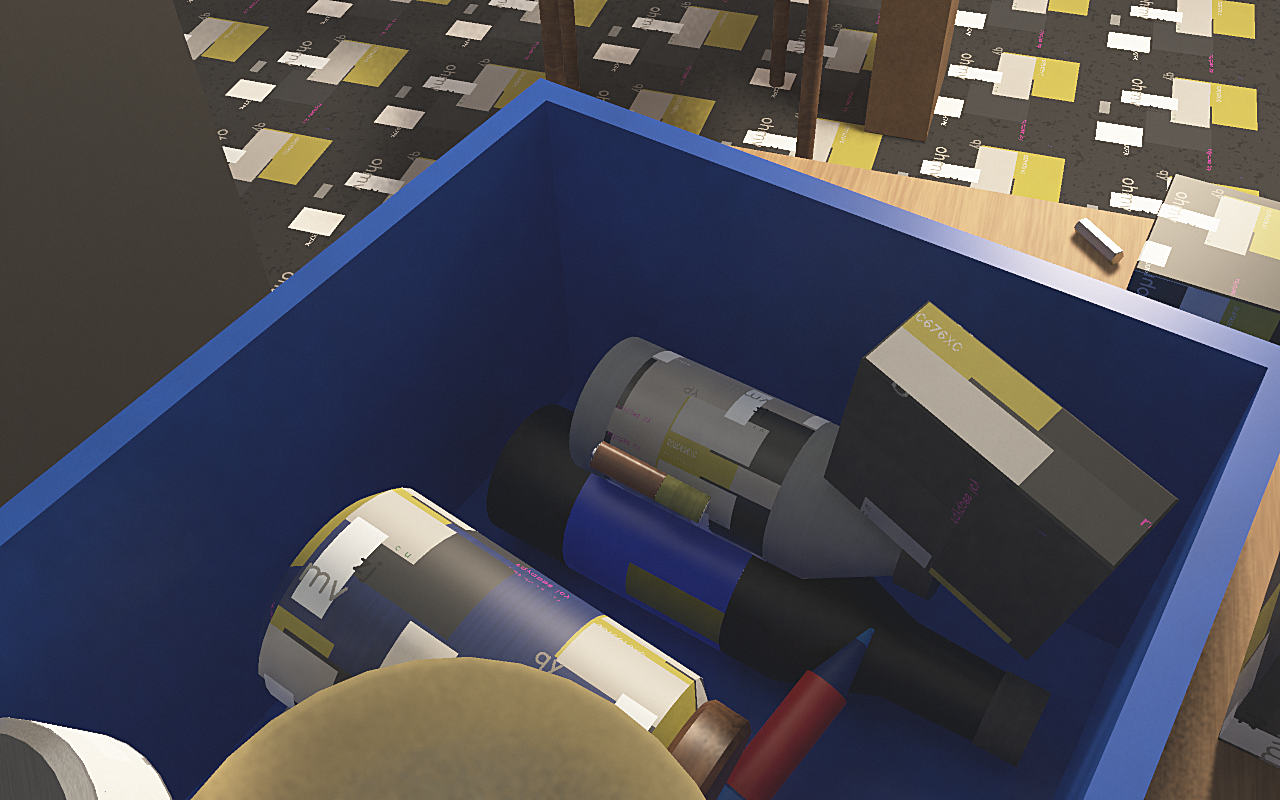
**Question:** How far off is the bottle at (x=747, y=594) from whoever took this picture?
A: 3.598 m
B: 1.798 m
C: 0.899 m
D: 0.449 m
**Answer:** D

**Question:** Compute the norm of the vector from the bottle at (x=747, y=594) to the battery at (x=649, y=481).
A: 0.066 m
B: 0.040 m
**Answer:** A

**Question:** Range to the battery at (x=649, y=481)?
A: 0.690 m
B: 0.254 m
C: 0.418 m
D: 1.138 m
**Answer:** C

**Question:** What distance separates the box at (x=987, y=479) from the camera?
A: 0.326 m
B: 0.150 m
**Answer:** A

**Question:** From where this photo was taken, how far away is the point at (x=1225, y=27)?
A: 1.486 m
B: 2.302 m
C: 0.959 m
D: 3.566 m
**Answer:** B

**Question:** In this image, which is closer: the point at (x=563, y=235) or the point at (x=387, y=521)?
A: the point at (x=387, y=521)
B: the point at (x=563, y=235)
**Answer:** A

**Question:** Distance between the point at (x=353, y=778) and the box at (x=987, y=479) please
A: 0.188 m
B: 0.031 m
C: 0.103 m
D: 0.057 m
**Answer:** A

